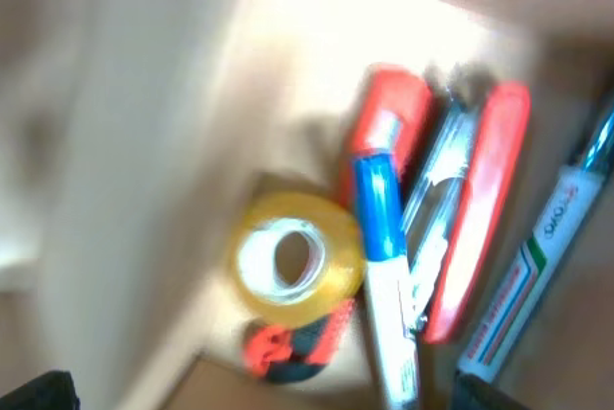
Input: Can you tell how far the yellow tape roll at column 286, row 214 is from the camera, in inches?
Output: 7.0 inches.
Input: Planning a pinch grasp on the yellow tape roll at column 286, row 214: how wide is it, in inches?
Output: 2.2 inches.
